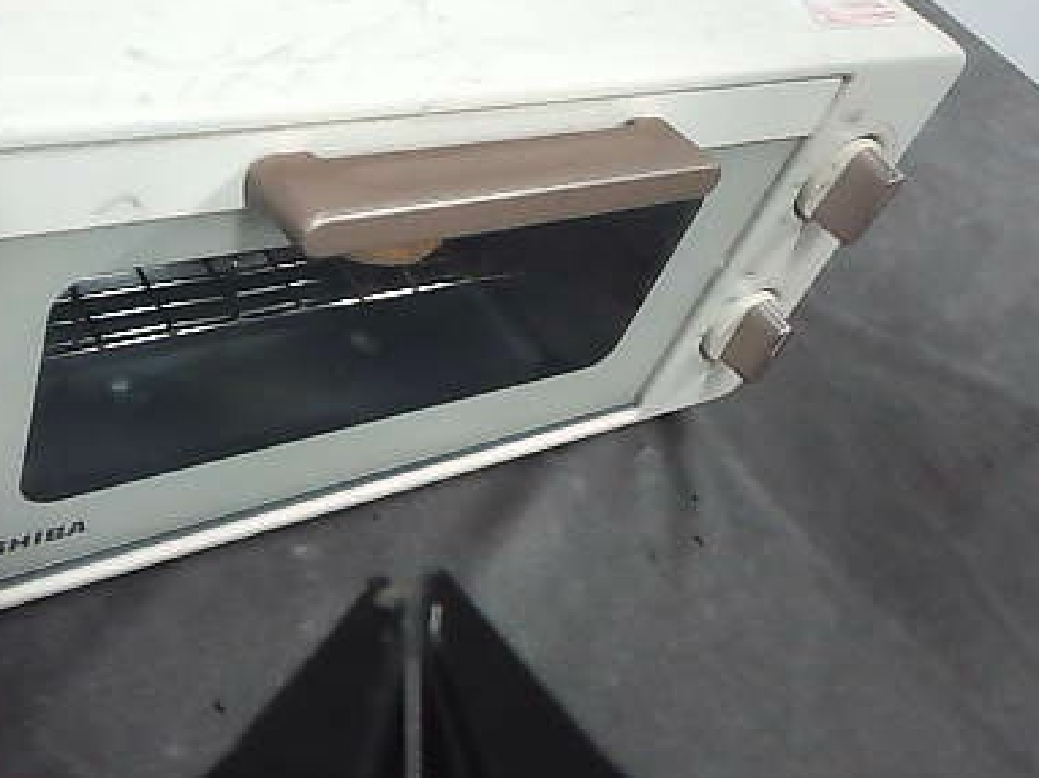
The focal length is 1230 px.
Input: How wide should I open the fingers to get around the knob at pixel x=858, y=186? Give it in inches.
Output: 1.3 in.
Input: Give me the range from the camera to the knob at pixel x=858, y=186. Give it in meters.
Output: 0.433 m.
